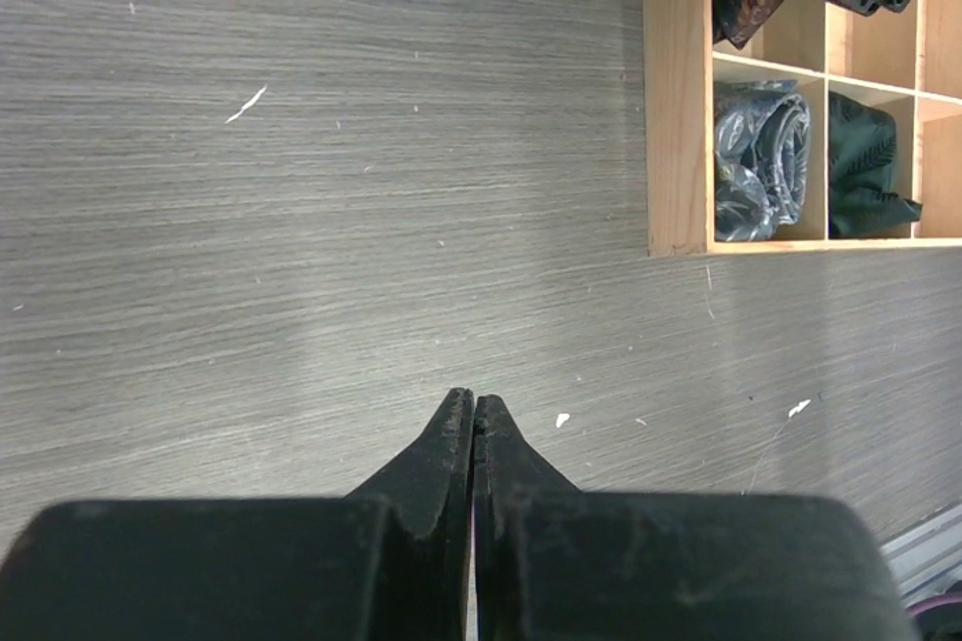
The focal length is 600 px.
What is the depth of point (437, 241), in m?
0.318
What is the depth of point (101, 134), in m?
0.244
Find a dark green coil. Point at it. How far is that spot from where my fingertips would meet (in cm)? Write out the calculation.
Where the fingertips would meet: at (470, 406), depth ~ 14.9 cm
Dark green coil: at (868, 166), depth ~ 40.7 cm
Forward = object depth - fingertip depth = 40.7 - 14.9 = 25.8 cm
Right of the fingertips ~ 27.1 cm
Down from the fingertips ~ -13.4 cm
Straight-line distance = sqrt(forward**2 + right**2 + down**2) = sqrt(25.8**2 + 27.1**2 + (-13.4)**2) = 39.7 cm
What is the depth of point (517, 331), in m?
0.346
